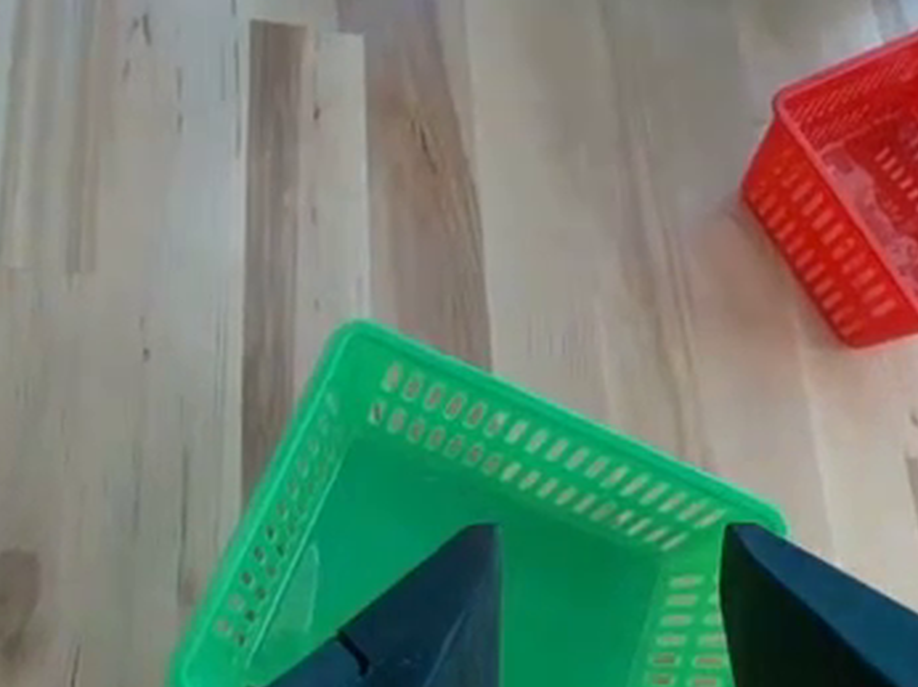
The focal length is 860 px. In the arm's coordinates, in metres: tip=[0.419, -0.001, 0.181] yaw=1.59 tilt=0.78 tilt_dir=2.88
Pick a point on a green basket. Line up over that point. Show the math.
Green basket: at (566, 614)
Spot straight below the gripper: (421, 678)
Error right in the picture ≈ 0.048 m
Error up in the picture ≈ 0.023 m
Picture right, in the arm's axes = (cos(yaw), sin(yaw)) = (cos(1.59), sin(1.59)) = (-0.019, 1.000)
Picture up, in the arm's axes = (-sin(yaw), cos(yaw)) = (-1.000, -0.019)
Move = error right · picture right + error up · picture up = 0.048 · (-0.019, 1.000) + 0.023 · (-1.000, -0.019) = (-0.024, 0.048) m
Target = tip + move = (0.419, -0.001) + (-0.024, 0.048) = (0.395, 0.047) m
Length of the move = √((-0.024)² + 0.048²) = 0.054 m
Lined up already (within 0.02 m)? 0.054 ≥ 0.02, so no
